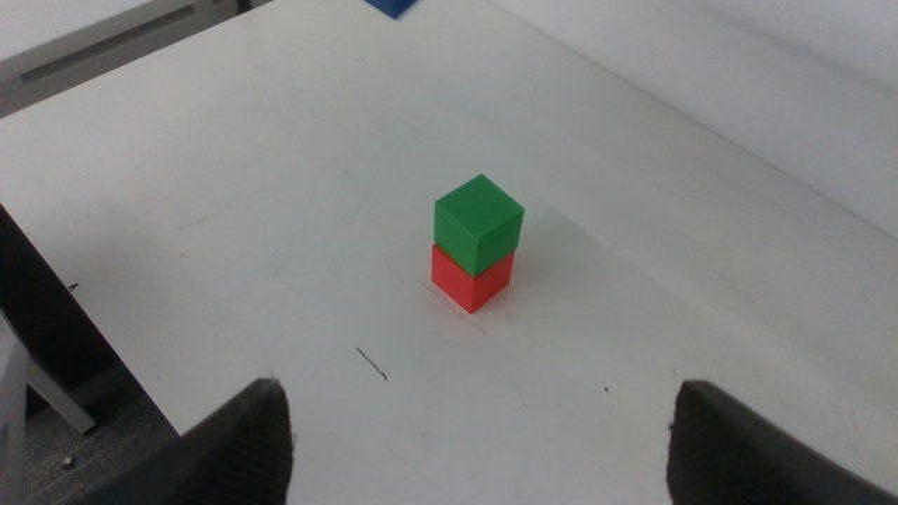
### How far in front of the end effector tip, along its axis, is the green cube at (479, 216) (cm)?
approx. 35.5 cm

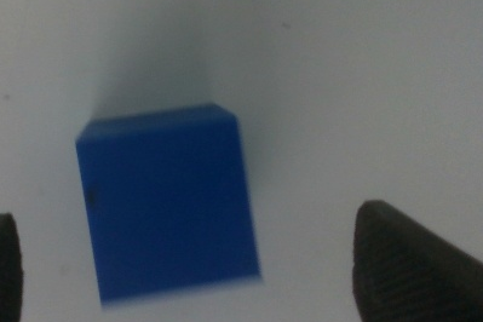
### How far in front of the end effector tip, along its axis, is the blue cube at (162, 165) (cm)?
approx. 5.4 cm

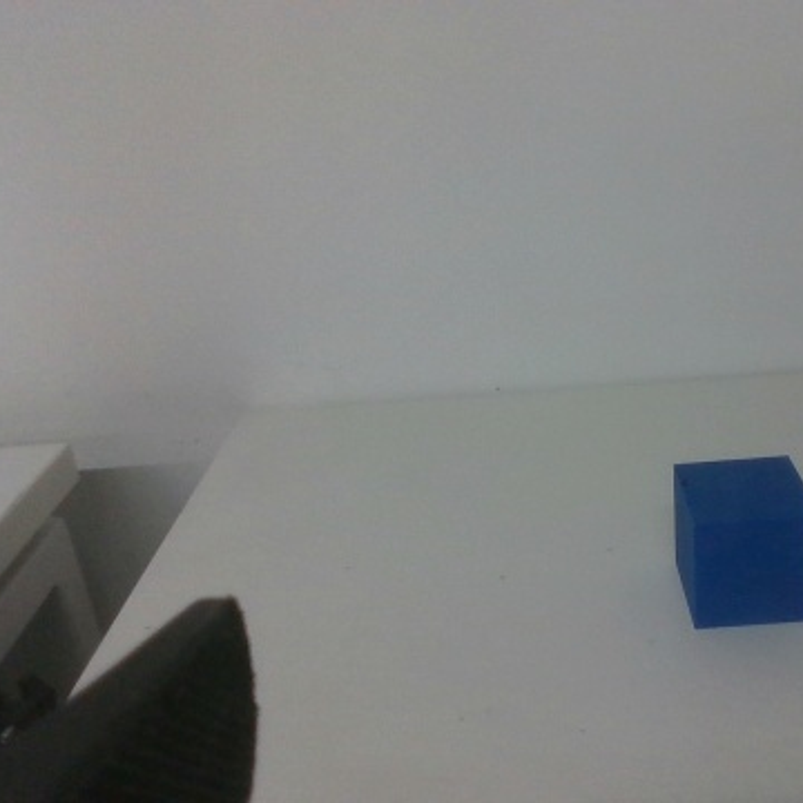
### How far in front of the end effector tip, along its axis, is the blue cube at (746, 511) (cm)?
approx. 26.4 cm

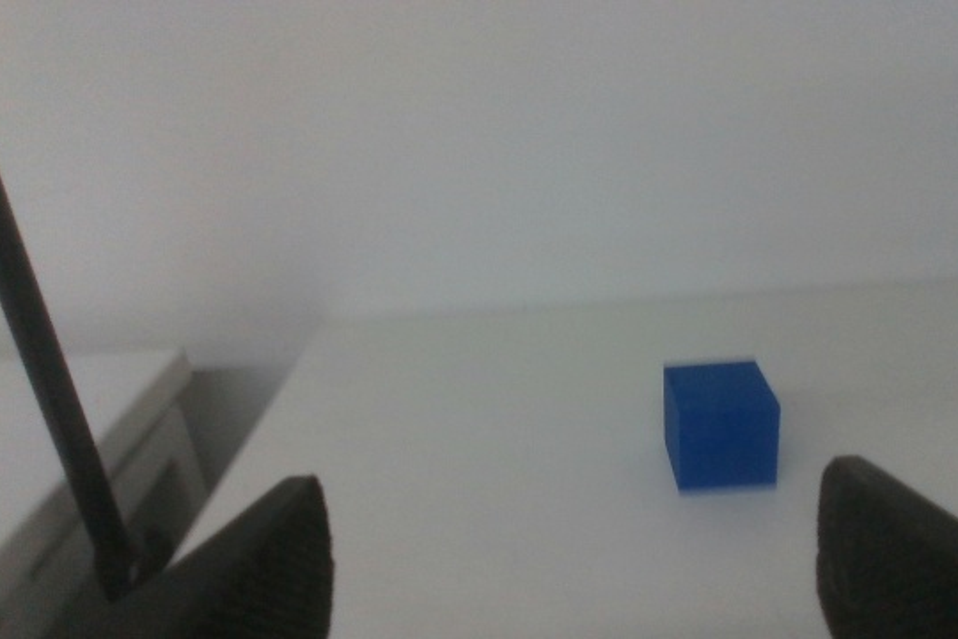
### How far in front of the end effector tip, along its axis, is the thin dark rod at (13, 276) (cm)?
approx. 28.8 cm

